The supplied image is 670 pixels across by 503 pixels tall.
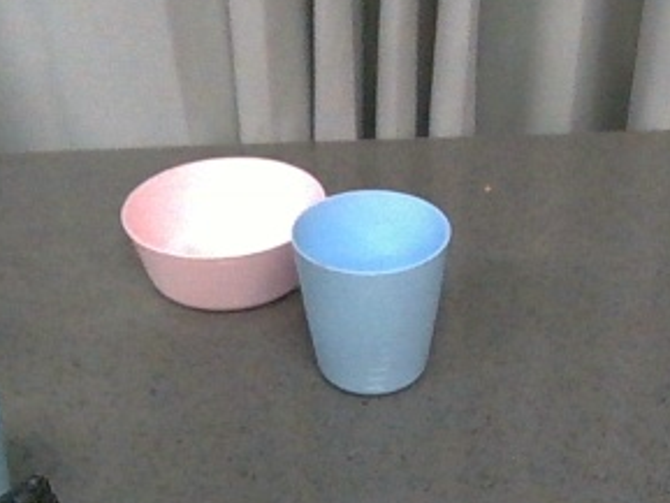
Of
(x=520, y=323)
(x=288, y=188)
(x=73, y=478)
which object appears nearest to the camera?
(x=73, y=478)

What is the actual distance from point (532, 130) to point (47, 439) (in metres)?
0.459

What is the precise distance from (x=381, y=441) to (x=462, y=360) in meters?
0.077

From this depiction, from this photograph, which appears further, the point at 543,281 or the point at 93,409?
the point at 543,281

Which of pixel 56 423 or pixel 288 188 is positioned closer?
pixel 56 423

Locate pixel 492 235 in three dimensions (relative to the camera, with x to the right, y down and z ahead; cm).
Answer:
(10.2, -1.0, 59.6)

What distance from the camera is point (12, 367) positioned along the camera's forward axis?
494 mm

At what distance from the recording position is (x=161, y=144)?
735mm

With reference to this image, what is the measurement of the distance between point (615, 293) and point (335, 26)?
28.4 centimetres

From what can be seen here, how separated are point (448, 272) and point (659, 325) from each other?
12.7 cm

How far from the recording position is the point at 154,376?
484 millimetres

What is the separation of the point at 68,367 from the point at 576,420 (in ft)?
0.867

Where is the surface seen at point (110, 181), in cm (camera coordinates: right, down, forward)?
(-16.2, -5.0, 67.4)

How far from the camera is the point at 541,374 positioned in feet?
1.552

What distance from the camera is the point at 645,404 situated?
17.76 inches

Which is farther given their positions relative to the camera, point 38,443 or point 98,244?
point 98,244

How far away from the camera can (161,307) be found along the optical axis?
53.9cm

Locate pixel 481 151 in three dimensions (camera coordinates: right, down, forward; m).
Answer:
(0.111, -0.076, 0.706)

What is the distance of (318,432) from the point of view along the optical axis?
442 mm

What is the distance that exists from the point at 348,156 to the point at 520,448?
32.9 cm

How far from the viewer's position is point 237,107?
720mm

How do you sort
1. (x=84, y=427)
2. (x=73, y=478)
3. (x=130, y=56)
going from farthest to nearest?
(x=130, y=56)
(x=84, y=427)
(x=73, y=478)

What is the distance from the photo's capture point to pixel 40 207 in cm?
64.6
